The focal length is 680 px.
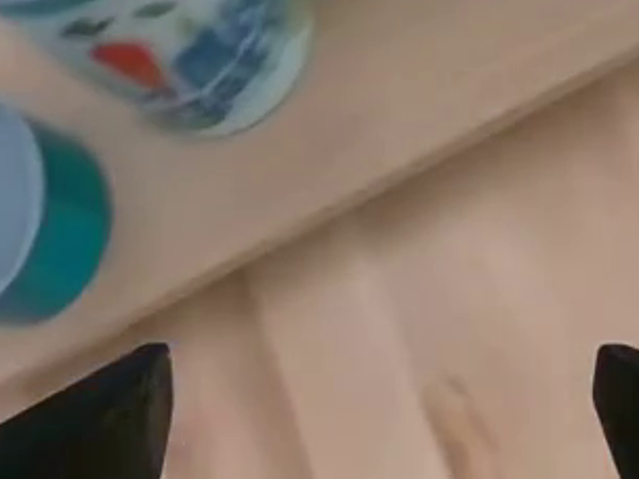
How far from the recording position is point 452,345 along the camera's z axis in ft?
0.711

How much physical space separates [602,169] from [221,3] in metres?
0.133

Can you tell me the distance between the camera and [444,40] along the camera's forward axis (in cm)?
18.6

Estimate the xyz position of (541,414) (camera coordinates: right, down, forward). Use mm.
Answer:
(68, 54, 208)

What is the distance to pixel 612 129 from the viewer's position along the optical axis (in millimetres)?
215

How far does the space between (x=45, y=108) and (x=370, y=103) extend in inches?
4.05

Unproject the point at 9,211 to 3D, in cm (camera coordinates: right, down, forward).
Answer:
(-8.0, -0.7, 17.7)

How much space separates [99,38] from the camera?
13.3 centimetres

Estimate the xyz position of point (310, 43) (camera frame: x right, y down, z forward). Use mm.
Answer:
(-3, -56, 195)

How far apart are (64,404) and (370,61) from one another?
13.6cm

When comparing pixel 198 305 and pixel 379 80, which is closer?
pixel 379 80

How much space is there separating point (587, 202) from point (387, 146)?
0.074 meters

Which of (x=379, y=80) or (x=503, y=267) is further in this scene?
(x=503, y=267)

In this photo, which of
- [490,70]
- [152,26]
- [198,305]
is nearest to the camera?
[152,26]

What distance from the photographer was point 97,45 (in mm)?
136

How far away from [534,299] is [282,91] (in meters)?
0.101

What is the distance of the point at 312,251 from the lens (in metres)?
0.232

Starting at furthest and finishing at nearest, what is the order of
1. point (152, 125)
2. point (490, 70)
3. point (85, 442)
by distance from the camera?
point (152, 125), point (490, 70), point (85, 442)

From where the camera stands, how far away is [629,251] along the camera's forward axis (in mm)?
209

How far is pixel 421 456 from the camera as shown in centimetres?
21.4

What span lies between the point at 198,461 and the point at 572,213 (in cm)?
14.8

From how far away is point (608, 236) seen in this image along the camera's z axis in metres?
0.211

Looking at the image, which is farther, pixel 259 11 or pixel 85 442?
pixel 259 11
